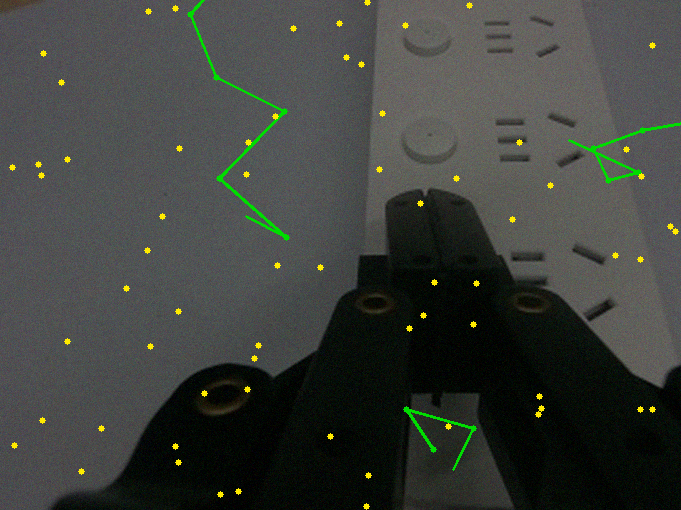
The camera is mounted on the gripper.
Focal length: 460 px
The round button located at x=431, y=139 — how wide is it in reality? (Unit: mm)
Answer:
Width-wise, the round button located at x=431, y=139 comes in at 16 millimeters.
